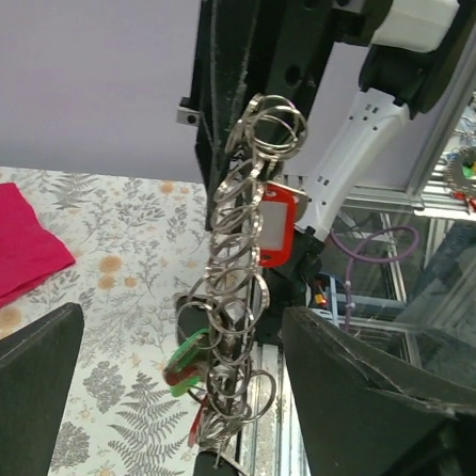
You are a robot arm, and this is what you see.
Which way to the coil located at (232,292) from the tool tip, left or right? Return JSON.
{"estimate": "right"}
